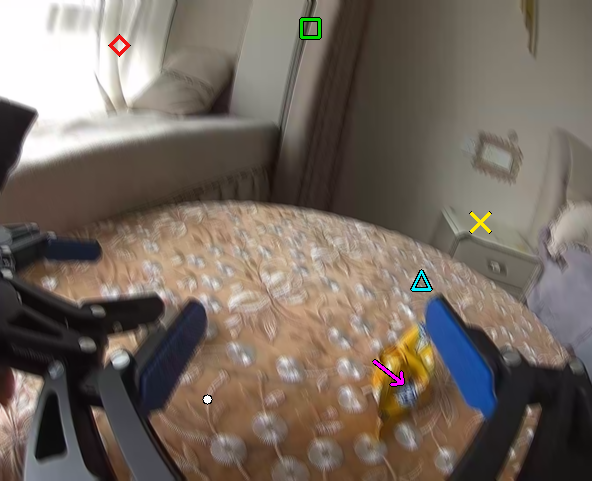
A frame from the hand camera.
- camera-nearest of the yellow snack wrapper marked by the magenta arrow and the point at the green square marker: The yellow snack wrapper marked by the magenta arrow
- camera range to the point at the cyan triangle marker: 37.2 cm
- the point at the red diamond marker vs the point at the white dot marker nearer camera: The point at the white dot marker
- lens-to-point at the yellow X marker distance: 104.2 cm
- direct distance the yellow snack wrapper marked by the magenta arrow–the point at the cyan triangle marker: 24.2 cm
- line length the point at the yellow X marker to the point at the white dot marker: 128.4 cm
